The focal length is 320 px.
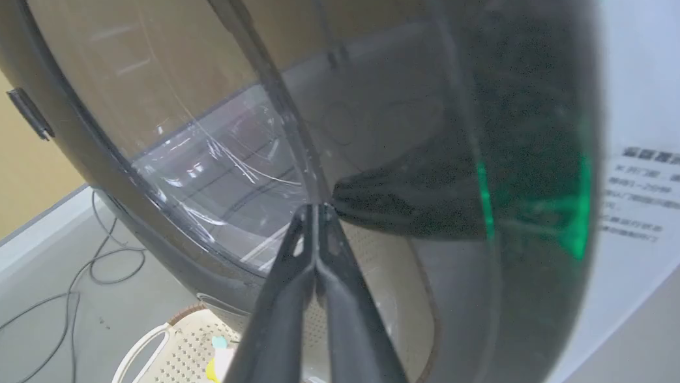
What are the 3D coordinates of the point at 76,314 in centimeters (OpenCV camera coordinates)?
(-59.4, 27.8, 64.7)

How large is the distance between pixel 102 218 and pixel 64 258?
14.5 centimetres

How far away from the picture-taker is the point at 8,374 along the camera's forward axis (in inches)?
21.64

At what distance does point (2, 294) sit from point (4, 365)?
0.235 metres

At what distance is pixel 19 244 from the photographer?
2.642ft

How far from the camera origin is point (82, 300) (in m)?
0.672

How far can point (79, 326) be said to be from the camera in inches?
24.61

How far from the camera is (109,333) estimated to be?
1.997 feet

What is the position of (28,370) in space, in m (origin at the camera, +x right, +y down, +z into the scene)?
(-0.633, 0.365, 0.557)

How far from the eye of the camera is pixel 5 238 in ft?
2.547

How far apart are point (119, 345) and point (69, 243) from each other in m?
0.428

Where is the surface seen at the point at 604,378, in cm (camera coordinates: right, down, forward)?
(40.5, 28.6, 49.6)

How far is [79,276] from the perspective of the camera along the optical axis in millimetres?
727

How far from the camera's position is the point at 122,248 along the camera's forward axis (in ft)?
2.573

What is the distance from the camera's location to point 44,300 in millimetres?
680
